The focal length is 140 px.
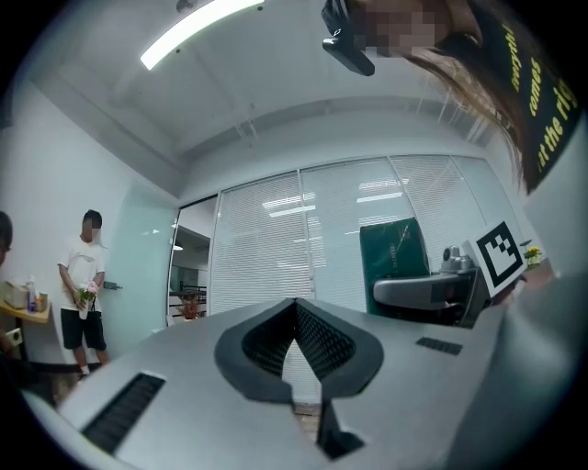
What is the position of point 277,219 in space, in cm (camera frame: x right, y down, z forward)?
(-18.0, -13.7, 139.5)

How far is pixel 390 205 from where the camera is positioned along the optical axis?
116.0 centimetres

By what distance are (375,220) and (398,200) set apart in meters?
0.347

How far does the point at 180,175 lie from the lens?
2041mm

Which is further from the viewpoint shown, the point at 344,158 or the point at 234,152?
the point at 234,152

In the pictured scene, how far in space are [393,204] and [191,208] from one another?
10.280 feet

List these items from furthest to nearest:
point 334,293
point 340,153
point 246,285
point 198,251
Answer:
point 198,251 > point 340,153 > point 246,285 > point 334,293

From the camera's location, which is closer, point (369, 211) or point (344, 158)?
point (369, 211)

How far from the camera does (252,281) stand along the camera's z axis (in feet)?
4.104

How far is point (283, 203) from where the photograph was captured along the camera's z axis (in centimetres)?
143.7

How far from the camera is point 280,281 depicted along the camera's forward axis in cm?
119.3

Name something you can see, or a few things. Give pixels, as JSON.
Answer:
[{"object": "packet", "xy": [394, 252]}, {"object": "person", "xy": [83, 284]}]

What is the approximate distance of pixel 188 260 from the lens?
374.6 centimetres

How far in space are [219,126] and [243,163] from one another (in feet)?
2.668

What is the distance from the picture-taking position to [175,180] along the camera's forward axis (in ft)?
6.378

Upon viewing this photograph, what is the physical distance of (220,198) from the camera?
1.666 m

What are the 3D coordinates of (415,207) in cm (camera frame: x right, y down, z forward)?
(116.6, -24.5, 107.5)

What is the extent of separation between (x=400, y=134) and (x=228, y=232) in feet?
8.419
